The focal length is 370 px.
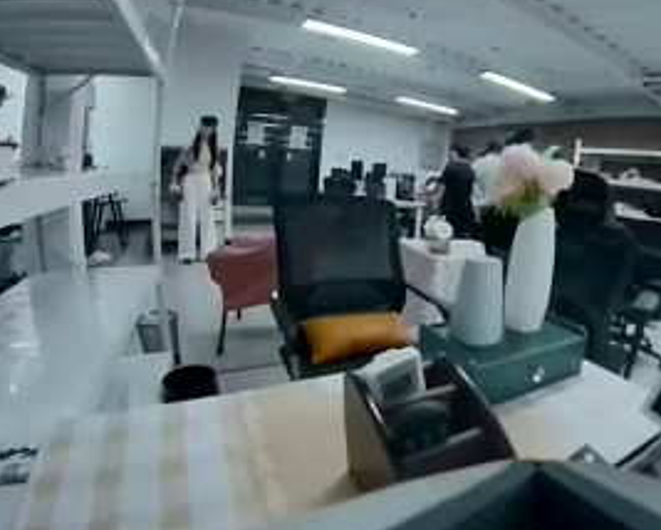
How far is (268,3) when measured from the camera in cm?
394.2

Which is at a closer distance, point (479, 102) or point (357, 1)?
point (357, 1)

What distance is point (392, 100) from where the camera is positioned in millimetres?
5452

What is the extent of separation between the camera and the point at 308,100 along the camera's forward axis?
5587mm

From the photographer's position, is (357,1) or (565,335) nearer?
(565,335)

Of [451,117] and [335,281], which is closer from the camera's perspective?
[335,281]

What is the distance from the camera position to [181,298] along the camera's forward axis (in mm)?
3395

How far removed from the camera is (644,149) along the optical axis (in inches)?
134.90

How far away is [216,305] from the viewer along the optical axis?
322.1cm

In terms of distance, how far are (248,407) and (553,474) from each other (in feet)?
1.557

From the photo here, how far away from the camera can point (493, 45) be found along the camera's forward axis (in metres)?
3.772

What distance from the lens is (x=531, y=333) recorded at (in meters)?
0.525

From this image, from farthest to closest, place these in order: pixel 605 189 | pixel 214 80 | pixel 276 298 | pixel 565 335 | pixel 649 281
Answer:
pixel 214 80
pixel 649 281
pixel 276 298
pixel 605 189
pixel 565 335

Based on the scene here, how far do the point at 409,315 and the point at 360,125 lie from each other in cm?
408.1

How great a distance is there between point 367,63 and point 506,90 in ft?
6.700

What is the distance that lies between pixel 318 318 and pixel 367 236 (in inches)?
14.94

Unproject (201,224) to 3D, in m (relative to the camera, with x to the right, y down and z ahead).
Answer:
(-1.446, -0.445, 4.556)

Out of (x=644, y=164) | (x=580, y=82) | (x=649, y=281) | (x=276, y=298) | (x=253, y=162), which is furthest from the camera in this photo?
(x=253, y=162)

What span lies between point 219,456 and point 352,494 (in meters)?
0.156

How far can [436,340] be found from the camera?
20.18 inches

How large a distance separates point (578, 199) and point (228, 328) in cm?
243.4

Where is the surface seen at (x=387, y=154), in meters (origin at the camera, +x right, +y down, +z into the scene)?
(0.754, -1.619, 5.506)

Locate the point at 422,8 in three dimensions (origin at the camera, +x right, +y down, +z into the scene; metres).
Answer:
(0.685, -2.611, 3.409)
